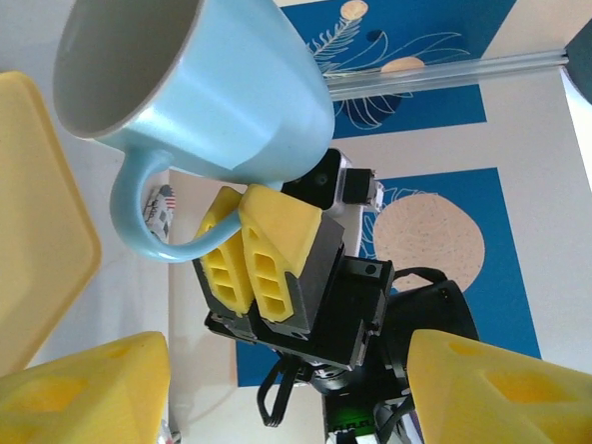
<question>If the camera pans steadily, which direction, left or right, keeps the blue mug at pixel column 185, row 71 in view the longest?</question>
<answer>left</answer>
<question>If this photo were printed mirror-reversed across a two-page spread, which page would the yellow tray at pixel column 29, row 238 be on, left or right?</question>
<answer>right</answer>
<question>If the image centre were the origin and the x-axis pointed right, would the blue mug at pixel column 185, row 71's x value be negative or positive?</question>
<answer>negative</answer>
